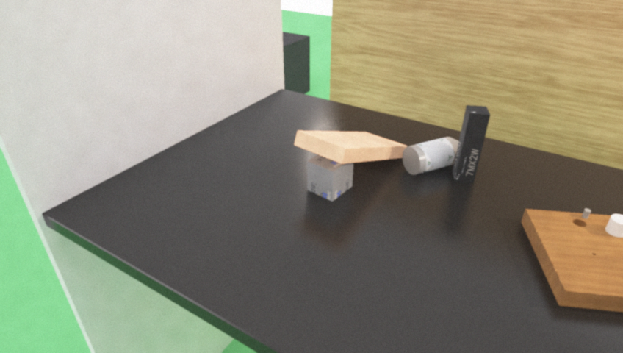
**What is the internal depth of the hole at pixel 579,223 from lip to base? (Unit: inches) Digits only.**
0.4

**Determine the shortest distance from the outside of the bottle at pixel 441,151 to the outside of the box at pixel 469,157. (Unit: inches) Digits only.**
0.2

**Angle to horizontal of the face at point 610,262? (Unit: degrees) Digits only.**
0

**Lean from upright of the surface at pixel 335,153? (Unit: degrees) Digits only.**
22

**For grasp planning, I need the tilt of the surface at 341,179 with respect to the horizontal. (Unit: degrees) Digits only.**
90

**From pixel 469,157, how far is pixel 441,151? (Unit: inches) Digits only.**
2.2

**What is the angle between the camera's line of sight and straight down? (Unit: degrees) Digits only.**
58

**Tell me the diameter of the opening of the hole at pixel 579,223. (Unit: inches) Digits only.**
0.8

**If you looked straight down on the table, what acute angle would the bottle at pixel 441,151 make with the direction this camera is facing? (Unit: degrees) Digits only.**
65

